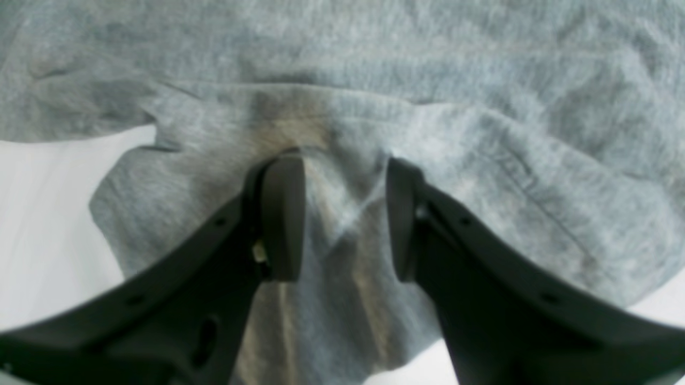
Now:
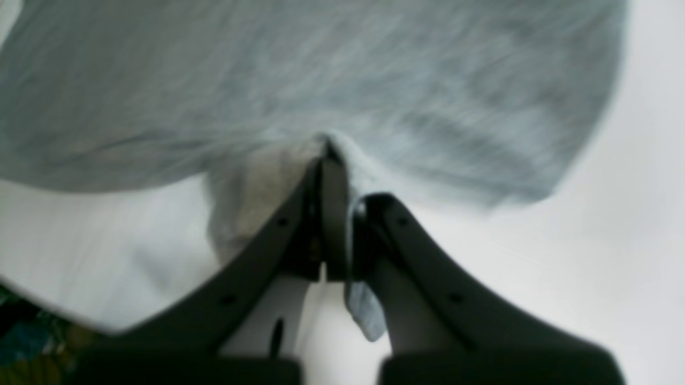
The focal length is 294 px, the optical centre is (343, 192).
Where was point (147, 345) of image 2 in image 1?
on the gripper
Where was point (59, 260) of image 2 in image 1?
out of view
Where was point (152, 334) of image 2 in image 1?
on the gripper
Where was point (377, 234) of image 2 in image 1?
on the gripper
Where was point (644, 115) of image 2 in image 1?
out of view
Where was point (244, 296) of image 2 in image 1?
on the gripper
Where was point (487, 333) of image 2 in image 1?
on the gripper
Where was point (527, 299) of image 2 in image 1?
out of view
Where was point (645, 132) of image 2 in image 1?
out of view
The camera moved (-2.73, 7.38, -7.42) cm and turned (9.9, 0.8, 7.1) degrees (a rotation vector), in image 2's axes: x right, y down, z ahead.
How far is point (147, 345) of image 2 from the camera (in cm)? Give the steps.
In image 1: it moves with the camera, so can't triangulate
Depth ~ 4.8 cm
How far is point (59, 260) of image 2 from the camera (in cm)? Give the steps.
In image 1: out of view, so can't triangulate
Depth ~ 24.5 cm
